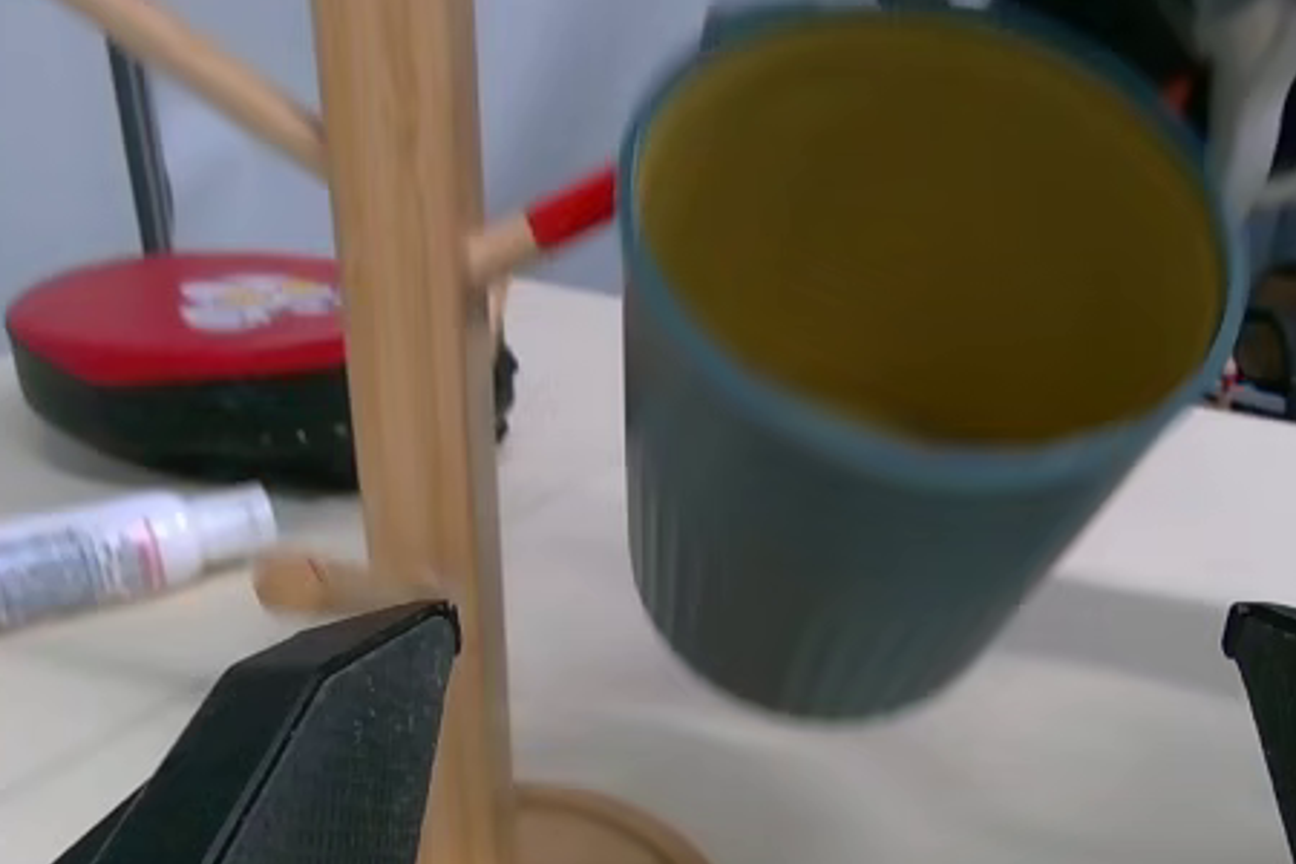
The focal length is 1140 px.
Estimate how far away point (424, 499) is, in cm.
20.3
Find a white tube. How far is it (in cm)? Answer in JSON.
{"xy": [38, 571], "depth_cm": 39.3}
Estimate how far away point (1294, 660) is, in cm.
9.0
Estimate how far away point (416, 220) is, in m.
0.184
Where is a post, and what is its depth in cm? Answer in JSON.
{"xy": [396, 361], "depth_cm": 19.3}
